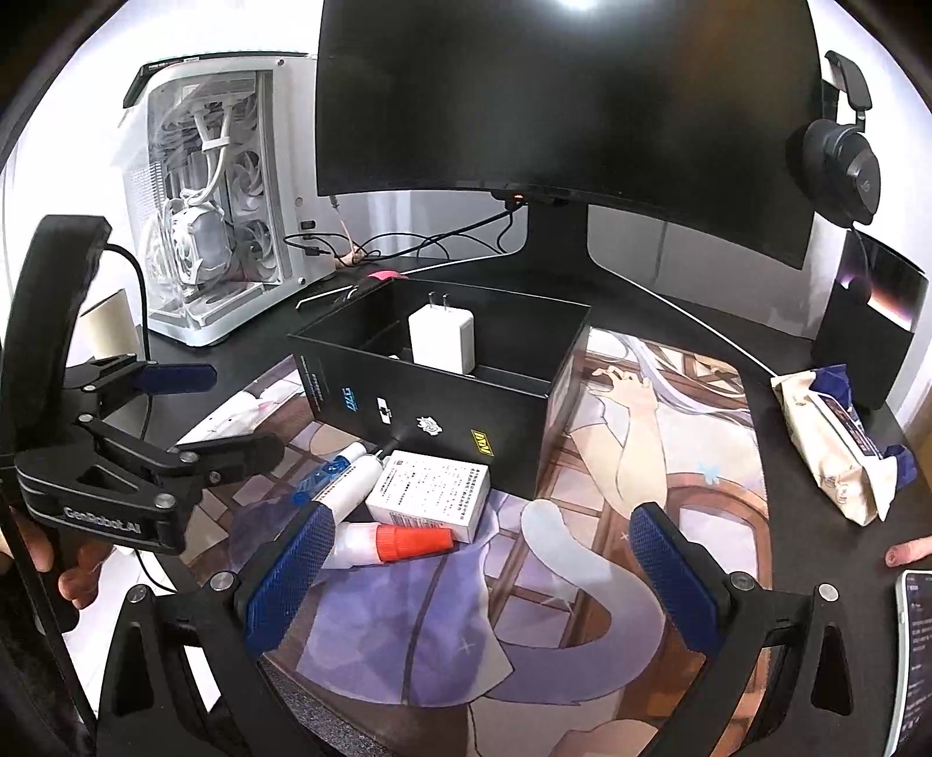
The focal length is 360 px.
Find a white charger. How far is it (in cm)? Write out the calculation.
Pixel: (441, 339)
Endpoints: (410, 334), (474, 333)
Apparent size = √((474 − 410)² + (334 − 333)²) = 64 px
Actual size ≈ 5.0 cm
Depth = focal length × actual size ÷ apparent size = 360 × 5.0 ÷ 64 = 28.1 cm
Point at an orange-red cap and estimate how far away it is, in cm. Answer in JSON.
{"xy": [408, 539], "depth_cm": 15.8}
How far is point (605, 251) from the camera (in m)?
0.48
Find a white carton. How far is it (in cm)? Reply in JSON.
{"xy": [431, 495], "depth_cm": 17.7}
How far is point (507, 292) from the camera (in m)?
0.25
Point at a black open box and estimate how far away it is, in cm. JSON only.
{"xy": [426, 402], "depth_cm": 18.7}
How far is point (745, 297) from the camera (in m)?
0.43
